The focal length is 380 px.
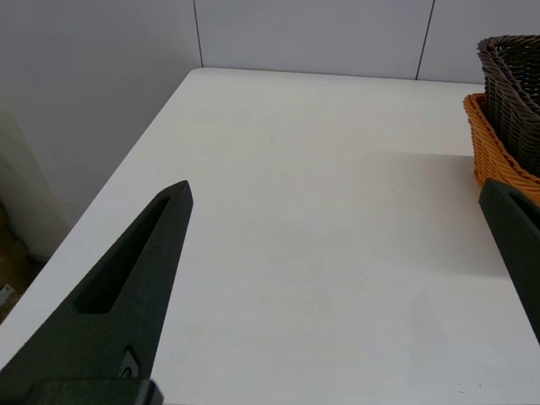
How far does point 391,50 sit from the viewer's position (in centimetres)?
68.0

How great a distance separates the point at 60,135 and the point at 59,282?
0.649 metres

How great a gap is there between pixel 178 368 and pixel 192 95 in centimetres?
46.3

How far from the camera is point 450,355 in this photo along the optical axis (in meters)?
0.283

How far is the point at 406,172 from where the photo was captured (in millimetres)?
474

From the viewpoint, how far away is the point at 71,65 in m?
0.780

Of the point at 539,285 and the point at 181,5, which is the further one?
the point at 181,5

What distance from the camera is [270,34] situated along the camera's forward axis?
689 millimetres

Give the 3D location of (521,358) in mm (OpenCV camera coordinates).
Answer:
(198, 123, 278)

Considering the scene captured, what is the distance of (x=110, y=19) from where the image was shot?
2.332ft

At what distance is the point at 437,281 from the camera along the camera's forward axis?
33.9cm

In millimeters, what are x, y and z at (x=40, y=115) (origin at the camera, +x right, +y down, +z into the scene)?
(-478, -184, 864)

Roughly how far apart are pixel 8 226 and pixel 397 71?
1.149 meters

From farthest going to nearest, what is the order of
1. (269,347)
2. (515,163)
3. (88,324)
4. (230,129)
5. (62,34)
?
(62,34)
(230,129)
(515,163)
(269,347)
(88,324)

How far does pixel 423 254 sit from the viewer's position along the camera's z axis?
36.6 centimetres

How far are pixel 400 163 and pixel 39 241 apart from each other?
1165mm

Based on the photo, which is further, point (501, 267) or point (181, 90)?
point (181, 90)

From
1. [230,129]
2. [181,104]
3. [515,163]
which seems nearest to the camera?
[515,163]

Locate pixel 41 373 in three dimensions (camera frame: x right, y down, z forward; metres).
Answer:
(-0.036, 0.027, 0.065)

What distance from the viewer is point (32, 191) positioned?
111.3 cm

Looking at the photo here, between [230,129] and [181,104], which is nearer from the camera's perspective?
[230,129]

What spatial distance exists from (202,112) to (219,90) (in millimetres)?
82

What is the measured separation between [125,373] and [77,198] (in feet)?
3.403
